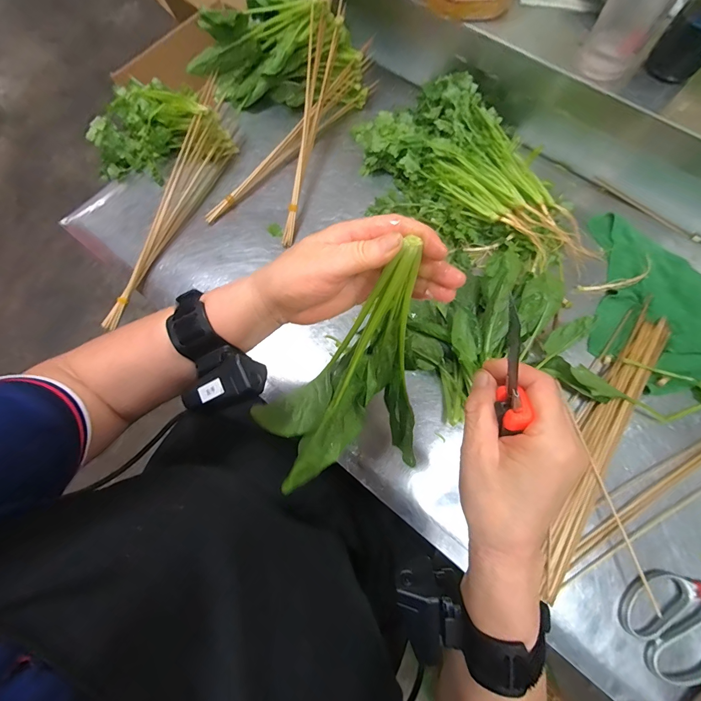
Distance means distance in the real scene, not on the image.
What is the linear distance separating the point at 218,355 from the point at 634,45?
0.617 m

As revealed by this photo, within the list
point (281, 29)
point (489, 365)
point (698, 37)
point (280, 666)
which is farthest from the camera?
point (281, 29)

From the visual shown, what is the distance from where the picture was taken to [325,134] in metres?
0.603

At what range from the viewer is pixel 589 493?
0.410 metres

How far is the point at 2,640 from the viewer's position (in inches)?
4.87

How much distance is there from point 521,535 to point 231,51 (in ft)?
2.501

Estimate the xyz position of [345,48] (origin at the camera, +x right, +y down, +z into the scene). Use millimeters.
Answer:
(-9, -498, 574)

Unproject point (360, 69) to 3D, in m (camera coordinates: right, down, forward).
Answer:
(0.016, -0.464, 0.574)

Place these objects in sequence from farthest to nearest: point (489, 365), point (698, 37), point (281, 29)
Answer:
point (281, 29), point (698, 37), point (489, 365)

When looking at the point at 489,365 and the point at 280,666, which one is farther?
the point at 489,365

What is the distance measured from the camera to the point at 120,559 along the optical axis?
171mm

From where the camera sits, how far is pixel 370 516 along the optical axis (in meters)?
0.450

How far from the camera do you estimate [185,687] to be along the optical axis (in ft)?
0.474

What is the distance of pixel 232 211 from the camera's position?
0.550 meters

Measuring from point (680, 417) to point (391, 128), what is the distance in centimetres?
59.5

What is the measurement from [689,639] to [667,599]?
0.036 metres

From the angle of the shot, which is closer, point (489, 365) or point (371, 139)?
point (489, 365)

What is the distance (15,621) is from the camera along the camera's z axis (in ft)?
0.432

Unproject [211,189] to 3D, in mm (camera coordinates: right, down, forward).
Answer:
(-229, -263, 567)

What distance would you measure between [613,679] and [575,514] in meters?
0.161

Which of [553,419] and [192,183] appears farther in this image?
[192,183]

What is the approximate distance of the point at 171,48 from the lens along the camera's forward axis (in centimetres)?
102.7

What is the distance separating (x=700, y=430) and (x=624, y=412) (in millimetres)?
112
